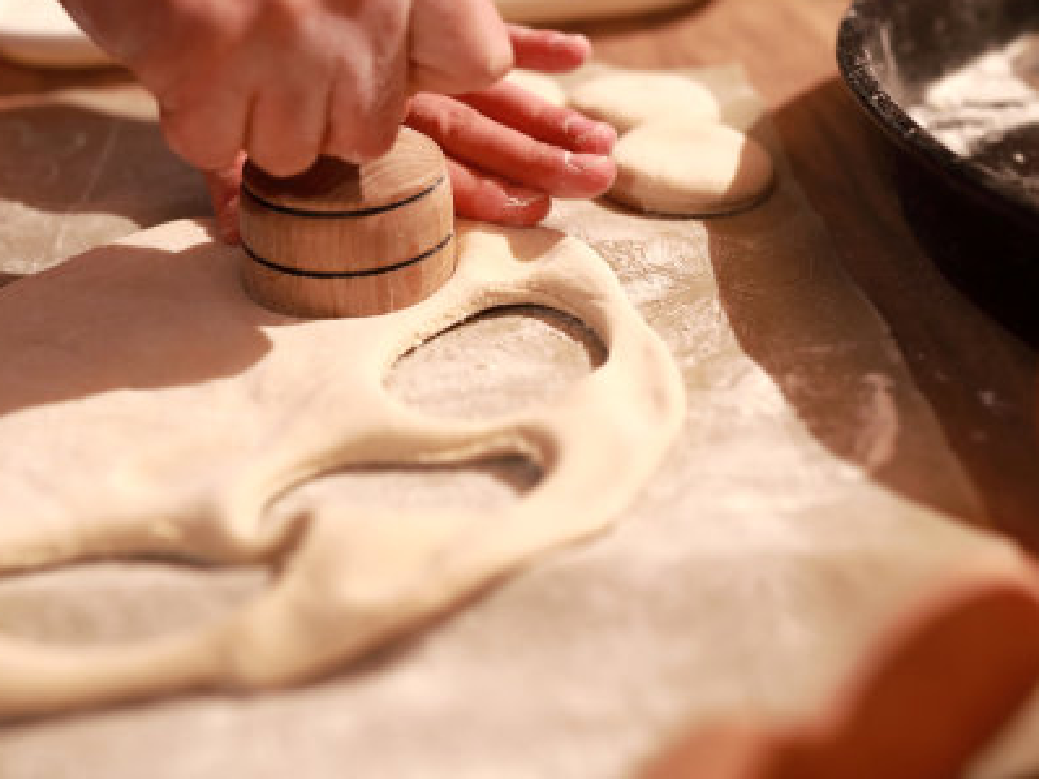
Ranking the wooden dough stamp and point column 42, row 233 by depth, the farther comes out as point column 42, row 233.
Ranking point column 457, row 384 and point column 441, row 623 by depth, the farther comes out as point column 457, row 384.
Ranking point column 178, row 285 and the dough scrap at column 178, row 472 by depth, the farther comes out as point column 178, row 285.
